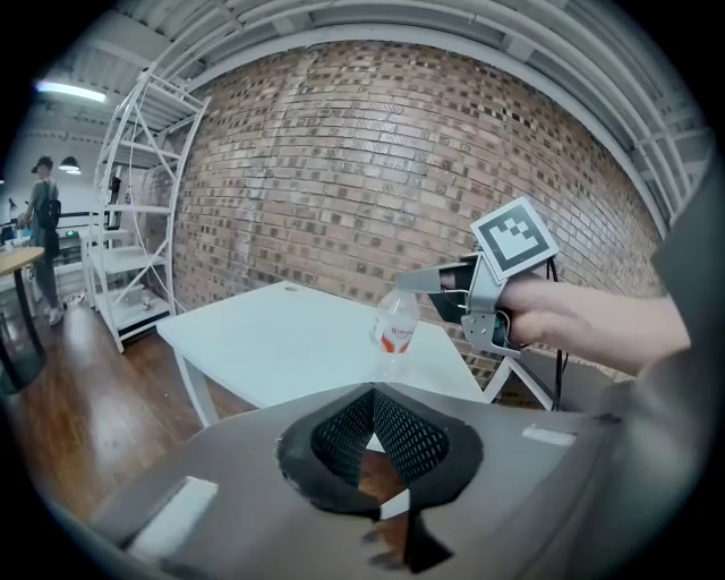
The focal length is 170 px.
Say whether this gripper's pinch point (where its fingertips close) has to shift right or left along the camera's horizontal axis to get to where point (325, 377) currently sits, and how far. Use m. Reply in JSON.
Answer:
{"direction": "left", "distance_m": 0.091}

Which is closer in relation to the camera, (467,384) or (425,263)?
(467,384)

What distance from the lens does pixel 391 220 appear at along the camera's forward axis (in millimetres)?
699

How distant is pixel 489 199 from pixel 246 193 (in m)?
1.232

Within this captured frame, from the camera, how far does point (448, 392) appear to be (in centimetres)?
34.5

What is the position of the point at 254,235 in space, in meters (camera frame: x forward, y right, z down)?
(0.800, -0.608, -0.308)

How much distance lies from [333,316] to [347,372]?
268mm

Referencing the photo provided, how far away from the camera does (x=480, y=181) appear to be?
0.599 metres

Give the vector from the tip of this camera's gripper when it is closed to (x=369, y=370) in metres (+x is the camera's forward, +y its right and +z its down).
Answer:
(0.261, -0.002, 0.128)

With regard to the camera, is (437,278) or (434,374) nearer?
(437,278)

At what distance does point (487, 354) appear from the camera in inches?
30.03

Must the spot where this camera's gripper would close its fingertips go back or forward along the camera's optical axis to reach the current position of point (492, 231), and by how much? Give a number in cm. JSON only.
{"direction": "forward", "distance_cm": 2.9}

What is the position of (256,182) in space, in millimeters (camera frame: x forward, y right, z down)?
(735, -595, -590)

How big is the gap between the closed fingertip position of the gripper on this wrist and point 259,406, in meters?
0.244

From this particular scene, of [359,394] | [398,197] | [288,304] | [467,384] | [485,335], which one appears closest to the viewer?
[359,394]

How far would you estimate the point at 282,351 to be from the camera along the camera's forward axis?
348 millimetres

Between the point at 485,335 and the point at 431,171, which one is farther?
the point at 431,171

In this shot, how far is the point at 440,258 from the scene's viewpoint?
705mm

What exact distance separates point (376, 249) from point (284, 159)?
67.3 cm

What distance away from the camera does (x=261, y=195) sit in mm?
747

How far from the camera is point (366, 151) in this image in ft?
2.100

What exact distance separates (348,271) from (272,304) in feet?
1.177

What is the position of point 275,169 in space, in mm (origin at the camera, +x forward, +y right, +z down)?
(706, -469, -633)

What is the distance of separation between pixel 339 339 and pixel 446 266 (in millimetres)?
371

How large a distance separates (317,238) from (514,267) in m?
0.765

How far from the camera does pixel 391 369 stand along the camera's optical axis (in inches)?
15.45

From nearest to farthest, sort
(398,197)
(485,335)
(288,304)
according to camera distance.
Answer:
1. (485,335)
2. (288,304)
3. (398,197)
